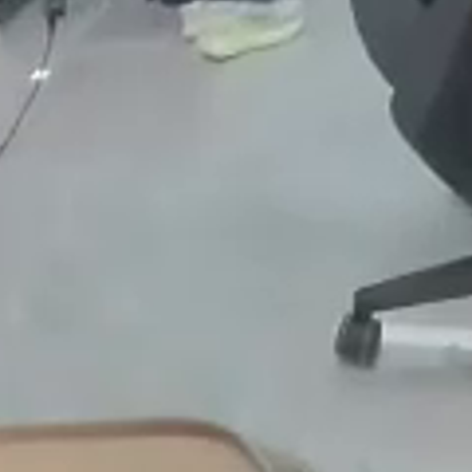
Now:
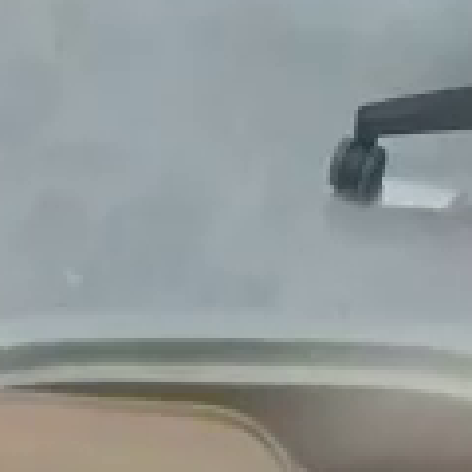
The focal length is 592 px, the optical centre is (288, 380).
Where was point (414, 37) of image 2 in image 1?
[398, 219]
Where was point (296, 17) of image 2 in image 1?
[292, 204]
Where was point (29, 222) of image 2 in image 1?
[77, 399]
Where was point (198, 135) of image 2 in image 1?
[218, 317]
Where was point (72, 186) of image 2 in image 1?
[113, 367]
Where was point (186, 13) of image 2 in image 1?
[197, 206]
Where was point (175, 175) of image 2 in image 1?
[201, 353]
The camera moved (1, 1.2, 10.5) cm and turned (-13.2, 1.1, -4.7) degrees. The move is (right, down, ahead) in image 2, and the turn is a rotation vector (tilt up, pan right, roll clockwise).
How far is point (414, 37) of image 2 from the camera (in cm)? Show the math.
Match in image 1: (398, 219)
Lens distortion: too large to triangulate
Depth ≈ 73.6 cm
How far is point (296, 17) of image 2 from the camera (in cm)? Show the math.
Match in image 1: (292, 204)
Lens distortion: too large to triangulate
Depth ≈ 77.2 cm
